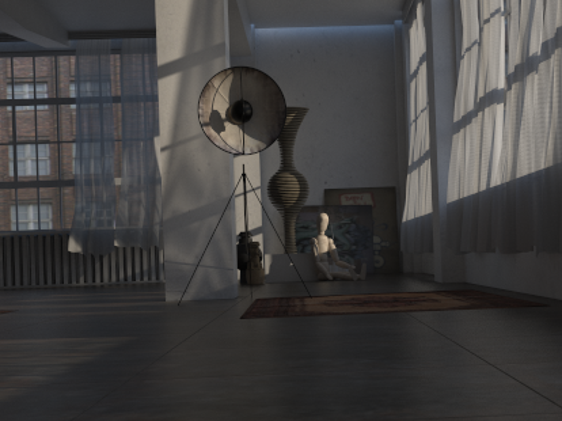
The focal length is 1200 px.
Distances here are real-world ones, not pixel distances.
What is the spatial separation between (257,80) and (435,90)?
3.09 m

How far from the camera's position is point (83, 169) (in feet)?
63.0

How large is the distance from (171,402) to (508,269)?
689 centimetres

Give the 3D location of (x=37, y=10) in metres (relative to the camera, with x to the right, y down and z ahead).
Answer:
(-3.36, -2.77, 17.01)

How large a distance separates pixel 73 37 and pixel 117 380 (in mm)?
16088

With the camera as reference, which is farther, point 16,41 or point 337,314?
point 16,41

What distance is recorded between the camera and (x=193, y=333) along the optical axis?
19.0 ft

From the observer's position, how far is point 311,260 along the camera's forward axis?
15.8 m

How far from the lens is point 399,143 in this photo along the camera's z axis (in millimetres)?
18939

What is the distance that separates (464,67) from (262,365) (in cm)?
788

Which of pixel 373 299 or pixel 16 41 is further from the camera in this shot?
pixel 16 41

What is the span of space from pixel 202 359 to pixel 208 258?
6099 mm

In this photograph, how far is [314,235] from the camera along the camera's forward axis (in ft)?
62.6

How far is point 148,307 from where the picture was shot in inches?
360

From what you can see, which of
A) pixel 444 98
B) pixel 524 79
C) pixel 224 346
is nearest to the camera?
pixel 224 346

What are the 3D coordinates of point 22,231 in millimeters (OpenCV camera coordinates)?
(-4065, 337, 19372)

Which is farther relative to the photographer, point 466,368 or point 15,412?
point 466,368

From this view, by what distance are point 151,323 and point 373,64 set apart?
515 inches

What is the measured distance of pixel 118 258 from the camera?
19.0m

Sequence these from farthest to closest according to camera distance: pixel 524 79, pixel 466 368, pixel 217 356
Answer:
pixel 524 79 > pixel 217 356 > pixel 466 368

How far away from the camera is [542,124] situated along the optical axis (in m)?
7.24

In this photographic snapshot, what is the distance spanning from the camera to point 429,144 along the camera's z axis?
43.2ft

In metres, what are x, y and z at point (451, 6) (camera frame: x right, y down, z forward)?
(1.78, -2.14, 12.51)
